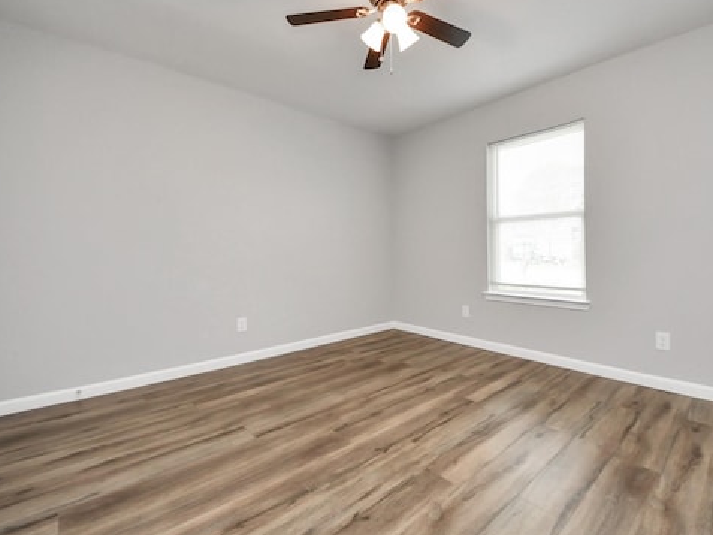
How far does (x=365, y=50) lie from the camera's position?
257 centimetres

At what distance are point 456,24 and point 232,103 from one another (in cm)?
210

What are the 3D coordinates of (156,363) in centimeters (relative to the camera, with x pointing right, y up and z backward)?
(-153, -74, -308)

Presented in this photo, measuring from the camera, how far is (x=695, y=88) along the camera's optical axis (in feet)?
6.74

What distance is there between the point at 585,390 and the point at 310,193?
3079 mm

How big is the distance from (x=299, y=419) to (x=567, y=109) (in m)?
3.13

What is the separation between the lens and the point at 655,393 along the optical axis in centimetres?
225

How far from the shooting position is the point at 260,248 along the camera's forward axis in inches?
141

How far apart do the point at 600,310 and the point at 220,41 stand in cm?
349

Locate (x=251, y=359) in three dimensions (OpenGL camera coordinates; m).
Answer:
(-0.93, -0.84, -3.53)

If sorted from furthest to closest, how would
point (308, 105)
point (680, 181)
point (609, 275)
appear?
1. point (308, 105)
2. point (609, 275)
3. point (680, 181)

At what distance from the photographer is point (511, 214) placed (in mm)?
3349

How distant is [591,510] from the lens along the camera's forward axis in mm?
1317

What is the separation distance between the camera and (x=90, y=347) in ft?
9.32

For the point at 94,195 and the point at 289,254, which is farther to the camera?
the point at 289,254

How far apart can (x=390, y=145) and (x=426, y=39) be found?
2152 millimetres

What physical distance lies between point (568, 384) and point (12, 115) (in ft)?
13.8

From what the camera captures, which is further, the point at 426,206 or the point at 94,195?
the point at 426,206

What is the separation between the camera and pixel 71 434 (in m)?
2.31

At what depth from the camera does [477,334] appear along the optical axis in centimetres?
361

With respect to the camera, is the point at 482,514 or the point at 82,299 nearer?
the point at 482,514

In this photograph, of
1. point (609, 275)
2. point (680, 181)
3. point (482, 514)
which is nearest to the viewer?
point (482, 514)

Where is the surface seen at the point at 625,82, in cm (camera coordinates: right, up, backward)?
(205, 141, -238)
